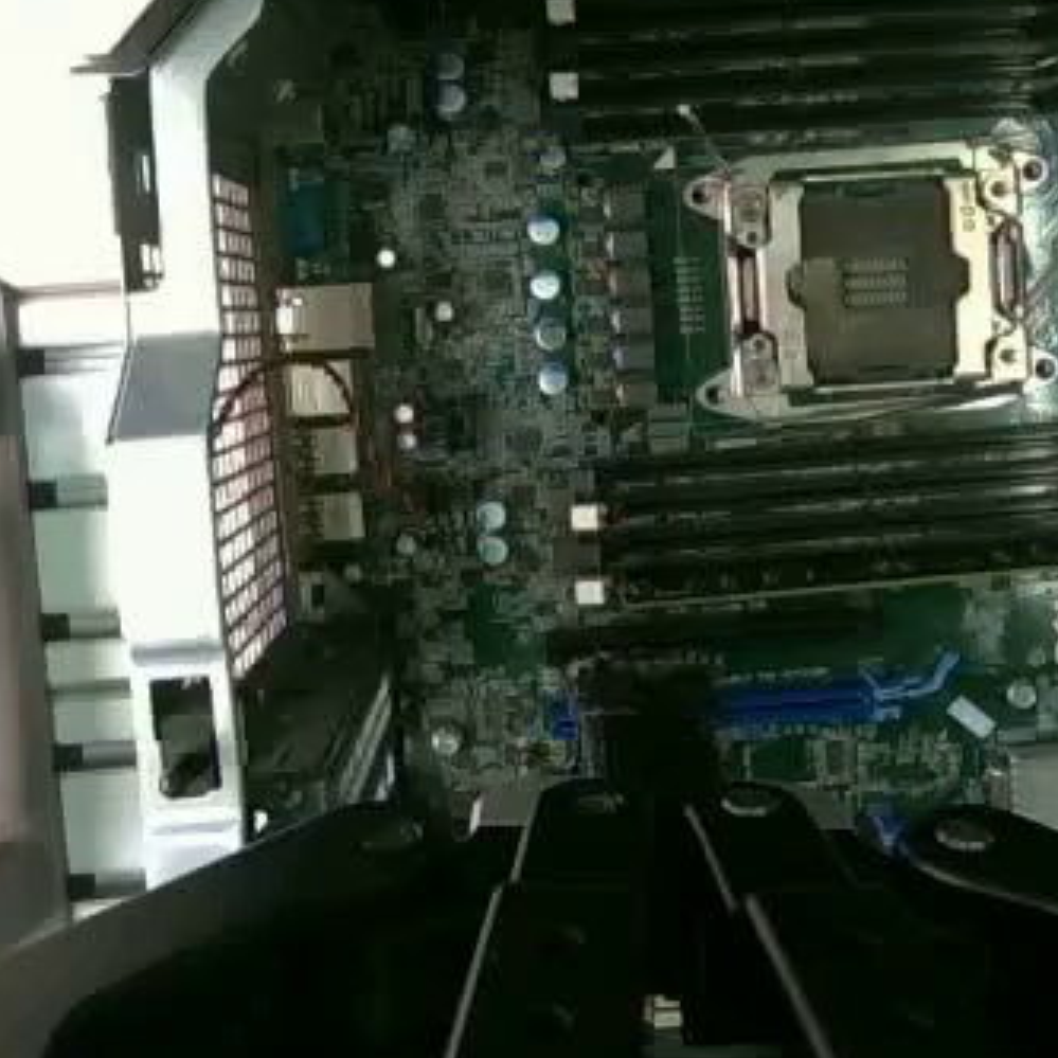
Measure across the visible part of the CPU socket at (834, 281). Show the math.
Actual size ≈ 8.2 cm
Endpoints: (730, 290), (1021, 267)
Size in pixels = √((1021 − 730)² + (290 − 267)²) = 292 px
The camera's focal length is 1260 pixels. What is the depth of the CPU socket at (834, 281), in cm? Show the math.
Distance = focal length × actual size / size in pixels = 1260 × 8.2 / 292 = 35.4 cm
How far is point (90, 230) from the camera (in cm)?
36.7
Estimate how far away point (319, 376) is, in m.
0.322
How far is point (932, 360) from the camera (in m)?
0.350
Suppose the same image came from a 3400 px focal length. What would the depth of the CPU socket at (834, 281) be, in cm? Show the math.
Distance = focal length × actual size / size in pixels = 3400 × 8.2 / 292 = 95.5 cm
